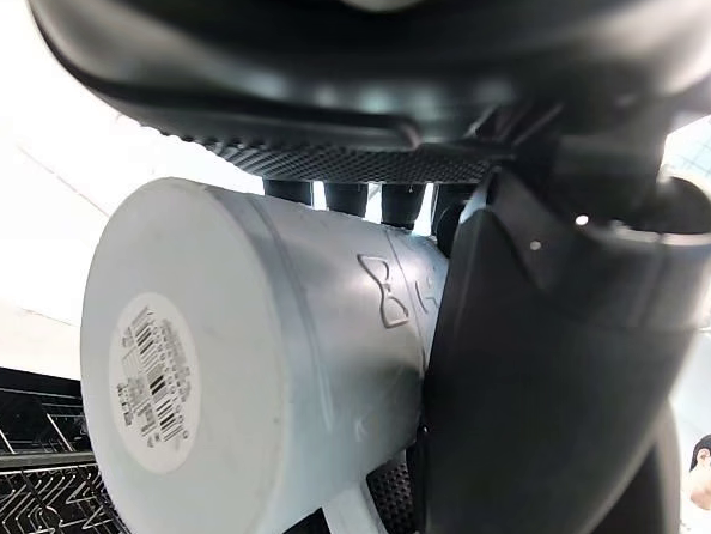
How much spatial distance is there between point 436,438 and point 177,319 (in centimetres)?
5.2

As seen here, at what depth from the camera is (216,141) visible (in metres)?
0.064

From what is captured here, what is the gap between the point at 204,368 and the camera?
0.200ft

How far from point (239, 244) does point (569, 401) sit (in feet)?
0.187

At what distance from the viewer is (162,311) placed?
2.66 inches

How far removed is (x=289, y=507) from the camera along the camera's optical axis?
0.181 feet

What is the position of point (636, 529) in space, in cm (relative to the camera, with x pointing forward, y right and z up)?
(5.7, 4.9, -4.6)

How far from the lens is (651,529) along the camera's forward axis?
5.7 cm

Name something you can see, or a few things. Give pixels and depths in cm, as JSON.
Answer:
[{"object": "pale grey cup", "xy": [249, 364], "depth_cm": 5.6}]

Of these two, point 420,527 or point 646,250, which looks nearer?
point 646,250

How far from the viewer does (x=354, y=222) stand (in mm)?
81

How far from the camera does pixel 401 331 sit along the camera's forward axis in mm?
71

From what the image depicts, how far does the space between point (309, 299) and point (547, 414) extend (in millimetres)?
42

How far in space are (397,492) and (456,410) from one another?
2.7 cm

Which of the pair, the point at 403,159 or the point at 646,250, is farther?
the point at 403,159

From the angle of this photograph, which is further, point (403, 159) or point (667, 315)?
point (403, 159)

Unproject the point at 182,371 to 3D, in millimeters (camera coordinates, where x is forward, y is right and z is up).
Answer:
(64, -30, -19)

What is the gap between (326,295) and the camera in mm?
61
